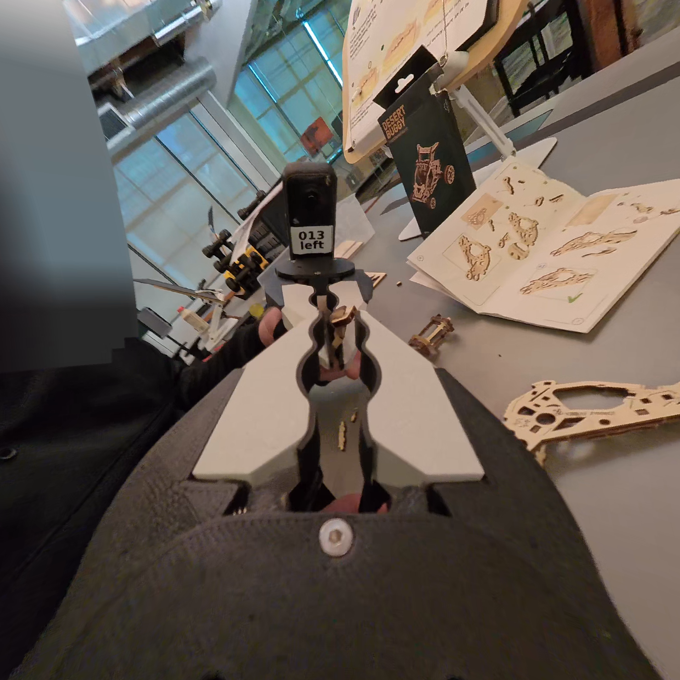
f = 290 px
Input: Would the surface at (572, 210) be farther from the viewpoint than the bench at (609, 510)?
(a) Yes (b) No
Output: (a) Yes
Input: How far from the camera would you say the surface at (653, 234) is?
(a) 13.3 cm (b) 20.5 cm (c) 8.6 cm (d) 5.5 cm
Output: (b) 20.5 cm
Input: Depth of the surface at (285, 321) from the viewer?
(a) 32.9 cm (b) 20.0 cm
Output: (b) 20.0 cm
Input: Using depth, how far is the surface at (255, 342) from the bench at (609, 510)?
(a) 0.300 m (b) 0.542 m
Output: (a) 0.300 m
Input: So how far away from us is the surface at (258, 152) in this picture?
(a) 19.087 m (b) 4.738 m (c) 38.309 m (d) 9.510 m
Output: (b) 4.738 m
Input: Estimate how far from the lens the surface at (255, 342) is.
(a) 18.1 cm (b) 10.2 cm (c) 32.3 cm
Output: (c) 32.3 cm
